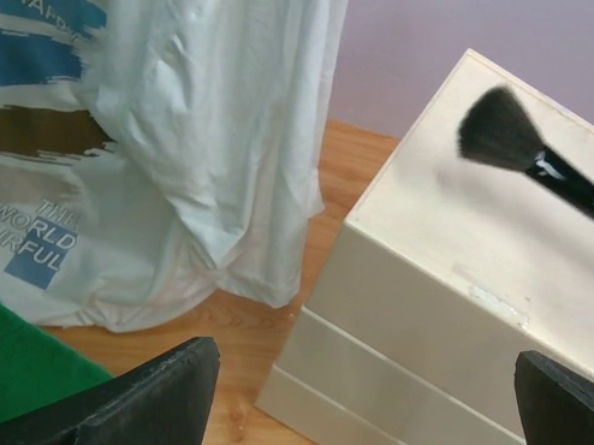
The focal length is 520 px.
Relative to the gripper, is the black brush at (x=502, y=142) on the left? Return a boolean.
false
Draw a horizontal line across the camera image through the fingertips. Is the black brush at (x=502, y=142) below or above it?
above
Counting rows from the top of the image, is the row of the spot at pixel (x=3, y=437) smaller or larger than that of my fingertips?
larger
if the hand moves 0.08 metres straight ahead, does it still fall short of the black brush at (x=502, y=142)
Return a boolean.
true
